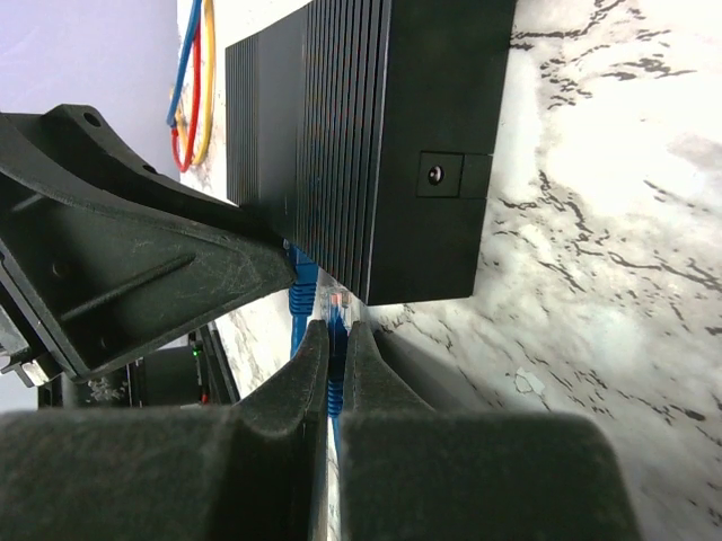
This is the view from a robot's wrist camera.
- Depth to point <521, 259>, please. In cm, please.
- It's about 9.0 centimetres away.
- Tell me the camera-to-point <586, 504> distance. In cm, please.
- Point <586, 504> sits about 3.0 centimetres away.
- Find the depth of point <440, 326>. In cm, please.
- Point <440, 326> sits about 11.6 centimetres away.
